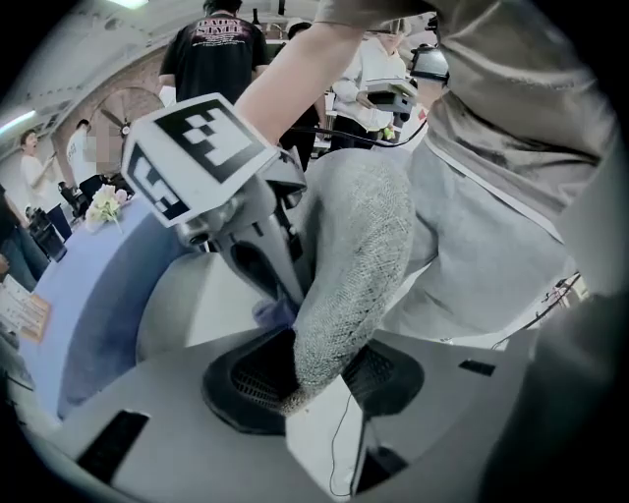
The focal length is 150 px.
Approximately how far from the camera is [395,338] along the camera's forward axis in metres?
0.06

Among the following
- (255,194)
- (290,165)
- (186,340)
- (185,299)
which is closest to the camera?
(255,194)

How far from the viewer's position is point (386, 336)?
66 millimetres

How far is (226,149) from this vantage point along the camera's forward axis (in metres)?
0.07

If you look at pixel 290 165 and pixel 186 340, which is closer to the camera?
pixel 290 165

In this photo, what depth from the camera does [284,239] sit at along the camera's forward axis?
0.374 feet

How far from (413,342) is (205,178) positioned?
0.425 feet

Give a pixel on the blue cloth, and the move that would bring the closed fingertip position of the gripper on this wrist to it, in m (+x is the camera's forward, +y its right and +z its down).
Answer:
(274, 312), offset (0.034, -0.047, 0.009)

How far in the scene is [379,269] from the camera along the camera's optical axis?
2.51 inches

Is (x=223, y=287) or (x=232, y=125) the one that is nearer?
(x=232, y=125)

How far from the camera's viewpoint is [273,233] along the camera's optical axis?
4.22 inches

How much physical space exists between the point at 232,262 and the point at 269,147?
4.57 inches

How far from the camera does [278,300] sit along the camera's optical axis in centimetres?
14.7

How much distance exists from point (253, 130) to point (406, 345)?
162 millimetres

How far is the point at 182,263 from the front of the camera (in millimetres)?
429

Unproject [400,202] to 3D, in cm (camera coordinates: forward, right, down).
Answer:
(6.5, 4.4, -2.5)

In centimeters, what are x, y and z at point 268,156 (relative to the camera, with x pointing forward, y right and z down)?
(9.2, -3.1, -6.8)

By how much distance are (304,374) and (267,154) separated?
13.7 centimetres
